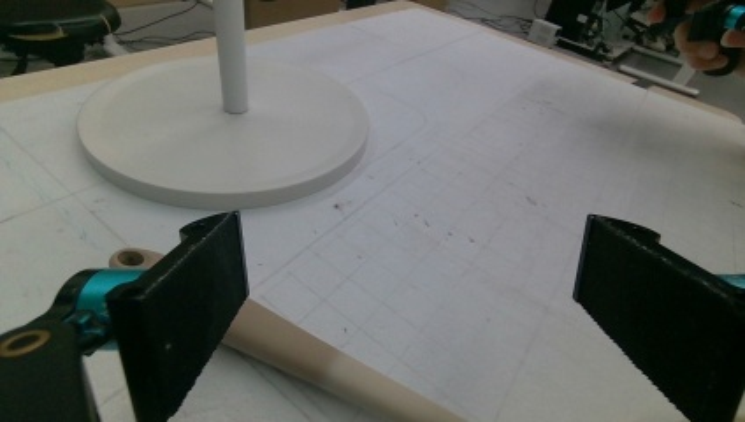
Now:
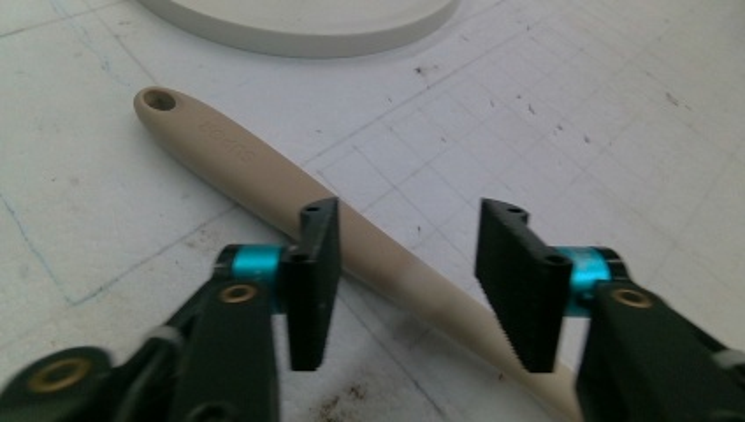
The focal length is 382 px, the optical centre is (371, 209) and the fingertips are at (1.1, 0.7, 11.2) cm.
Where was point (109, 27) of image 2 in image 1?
[86, 205]
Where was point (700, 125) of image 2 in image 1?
[554, 217]
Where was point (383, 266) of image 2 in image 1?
[316, 363]
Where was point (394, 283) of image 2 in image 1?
[324, 375]
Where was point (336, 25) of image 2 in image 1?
[268, 182]
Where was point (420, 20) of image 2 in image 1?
[334, 169]
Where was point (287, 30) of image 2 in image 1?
[230, 191]
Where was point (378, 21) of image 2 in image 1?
[301, 175]
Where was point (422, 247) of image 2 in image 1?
[349, 344]
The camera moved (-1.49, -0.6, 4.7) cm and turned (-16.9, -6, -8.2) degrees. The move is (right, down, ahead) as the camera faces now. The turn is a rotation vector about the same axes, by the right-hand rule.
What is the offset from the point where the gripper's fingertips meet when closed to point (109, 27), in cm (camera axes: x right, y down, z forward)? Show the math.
Match in image 1: (86, 205)
Lens distortion: small
Corrected for the turn = (86, 205) rotated by (16.9, 6, 8.2) degrees = (140, 55)
Parallax in x = 140 − 109 = 31 px
Pixels from centre = 140 − 371 = -231 px
Depth = (focal length × move right − pixels from centre × move ahead) / parallax = (382 × (-1.49) − (-231) × 4.7) / 31 = (-569.18 − (-1085.7)) / 31 = 516.52 / 31 = 16.7 cm
Right of the camera = (x − centre x) × depth / focal length = (109 − 371) × 16.7 / 382 = -11.5 cm
Down from the camera = (y − centre y) × depth / focal length = (27 − 209) × 16.7 / 382 = -8.0 cm
From the fingertips = (right, down, depth) − fingertips = (-11.5, -8.0, 16.7) − (1.1, 0.7, 11.2) = (-12.6, -8.7, 5.5) cm
Is that point where the fingertips would close? no
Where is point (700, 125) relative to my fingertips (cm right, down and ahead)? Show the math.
Match in image 1: (554, 217)
Lens distortion: small
Corrected for the turn = (554, 217) rotated by (16.9, 6, 8.2) degrees = (617, 131)
Parallax in x = 617 − 700 = -83 px
Pixels from centre = 617 − 371 = 246 px
Depth = (focal length × move right − pixels from centre × move ahead) / parallax = (382 × (-1.49) − 246 × 4.7) / (-83) = (-569.18 − 1156.2) / (-83) = -1725.38 / (-83) = 20.8 cm
Right of the camera ≈ 18.1 cm
Down from the camera ≈ -4.6 cm
From the fingertips = (right, down, depth) − fingertips = (18.1, -4.6, 20.8) − (1.1, 0.7, 11.2) = (17.0, -5.3, 9.6) cm
Is that point where the fingertips would close? no
